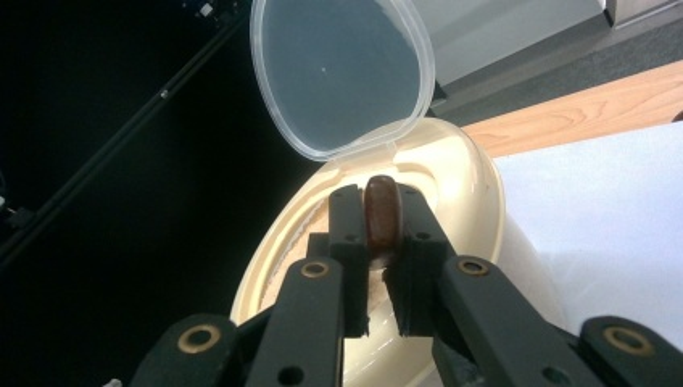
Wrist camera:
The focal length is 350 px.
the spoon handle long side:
1 in
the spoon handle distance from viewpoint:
3 in
